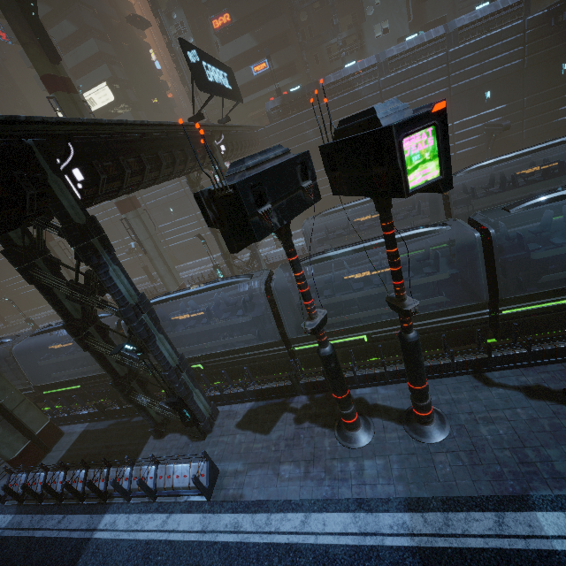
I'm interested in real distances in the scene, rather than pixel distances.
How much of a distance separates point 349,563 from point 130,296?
33.2 feet

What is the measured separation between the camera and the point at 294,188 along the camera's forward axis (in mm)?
6566

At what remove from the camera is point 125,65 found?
1722 inches

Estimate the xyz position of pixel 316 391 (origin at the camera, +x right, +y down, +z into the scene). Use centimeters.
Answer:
(142, 465, 1216)

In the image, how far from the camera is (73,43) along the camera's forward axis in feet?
132

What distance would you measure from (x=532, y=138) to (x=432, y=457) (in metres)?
33.9

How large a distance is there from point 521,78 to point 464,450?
33.6 m

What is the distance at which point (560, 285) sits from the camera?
1008cm

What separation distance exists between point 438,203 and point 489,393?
1060 cm

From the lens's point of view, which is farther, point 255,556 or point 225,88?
point 225,88

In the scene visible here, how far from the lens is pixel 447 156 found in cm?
511

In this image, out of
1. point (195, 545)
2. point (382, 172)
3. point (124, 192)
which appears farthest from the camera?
point (124, 192)

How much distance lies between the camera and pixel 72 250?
138 ft

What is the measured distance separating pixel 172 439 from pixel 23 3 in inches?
1130

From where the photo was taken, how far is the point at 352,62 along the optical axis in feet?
93.4

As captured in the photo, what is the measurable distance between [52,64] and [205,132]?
44.3ft

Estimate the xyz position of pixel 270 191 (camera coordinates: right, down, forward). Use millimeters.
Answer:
(-271, -1934, 5980)

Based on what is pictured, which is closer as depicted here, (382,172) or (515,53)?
(382,172)

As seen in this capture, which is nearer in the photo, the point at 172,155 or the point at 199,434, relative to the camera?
the point at 199,434

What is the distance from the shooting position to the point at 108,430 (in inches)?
581

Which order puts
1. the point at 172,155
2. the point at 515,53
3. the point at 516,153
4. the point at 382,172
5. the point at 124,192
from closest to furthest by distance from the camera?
the point at 382,172, the point at 124,192, the point at 172,155, the point at 516,153, the point at 515,53

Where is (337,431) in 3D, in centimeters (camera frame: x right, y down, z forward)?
(198, 540, 1032)

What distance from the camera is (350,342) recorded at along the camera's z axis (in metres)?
12.4
